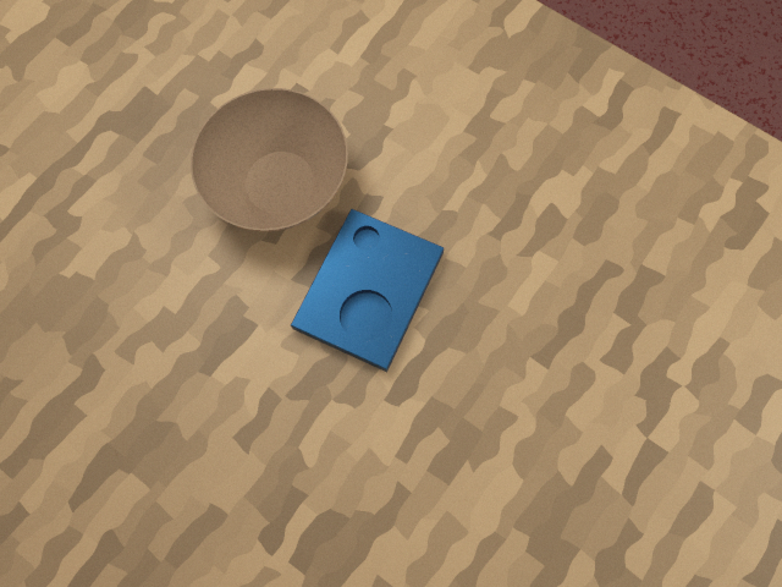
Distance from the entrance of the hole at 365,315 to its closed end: 0.6 cm
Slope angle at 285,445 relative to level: 0 degrees
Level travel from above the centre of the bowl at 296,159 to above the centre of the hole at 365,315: 10.3 cm
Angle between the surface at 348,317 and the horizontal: 1 degree
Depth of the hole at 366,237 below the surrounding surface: 0.6 cm
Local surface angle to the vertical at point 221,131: 31 degrees
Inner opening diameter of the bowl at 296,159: 8.9 cm
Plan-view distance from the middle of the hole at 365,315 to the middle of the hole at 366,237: 4.7 cm
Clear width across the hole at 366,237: 1.6 cm
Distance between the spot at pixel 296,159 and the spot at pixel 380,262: 8.9 cm
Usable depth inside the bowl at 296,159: 3.3 cm
